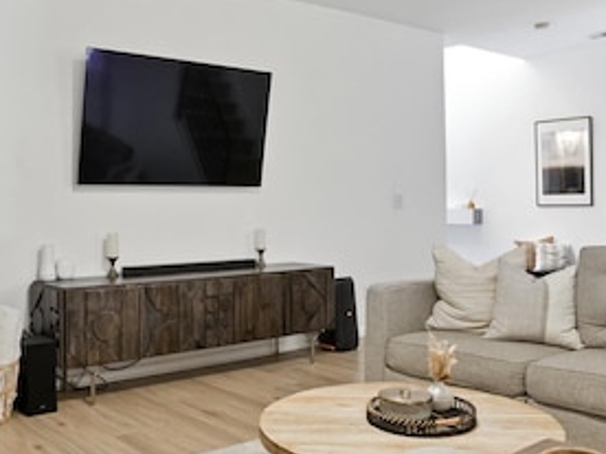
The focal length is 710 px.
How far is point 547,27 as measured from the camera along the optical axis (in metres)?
6.45

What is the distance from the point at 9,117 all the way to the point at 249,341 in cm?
200

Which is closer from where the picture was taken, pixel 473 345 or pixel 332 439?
pixel 332 439

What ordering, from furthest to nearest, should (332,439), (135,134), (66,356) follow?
1. (135,134)
2. (66,356)
3. (332,439)

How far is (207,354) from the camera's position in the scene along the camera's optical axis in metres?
4.82

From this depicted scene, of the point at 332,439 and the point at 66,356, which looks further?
the point at 66,356

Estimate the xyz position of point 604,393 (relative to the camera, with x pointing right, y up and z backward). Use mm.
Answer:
(1105, -615, -2742)

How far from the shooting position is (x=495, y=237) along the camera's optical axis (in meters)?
8.28

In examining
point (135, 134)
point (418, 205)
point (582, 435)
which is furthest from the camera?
point (418, 205)

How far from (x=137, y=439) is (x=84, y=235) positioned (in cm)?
145

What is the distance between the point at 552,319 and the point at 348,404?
50.7 inches

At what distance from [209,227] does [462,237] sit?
14.8 feet

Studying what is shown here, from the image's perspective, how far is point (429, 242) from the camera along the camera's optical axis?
21.4ft

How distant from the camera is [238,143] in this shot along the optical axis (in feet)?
16.2

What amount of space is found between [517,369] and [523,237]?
17.2 ft

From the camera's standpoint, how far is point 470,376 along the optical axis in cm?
317

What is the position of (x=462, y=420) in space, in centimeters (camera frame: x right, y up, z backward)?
(48, -59, -223)

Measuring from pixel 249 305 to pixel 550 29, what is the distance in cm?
398

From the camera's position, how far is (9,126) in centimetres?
397

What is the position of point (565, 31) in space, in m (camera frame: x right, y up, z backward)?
(2.38, 1.80, -6.69)

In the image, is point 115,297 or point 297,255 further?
point 297,255

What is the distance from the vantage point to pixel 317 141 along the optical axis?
558 cm

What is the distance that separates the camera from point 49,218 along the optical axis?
162 inches
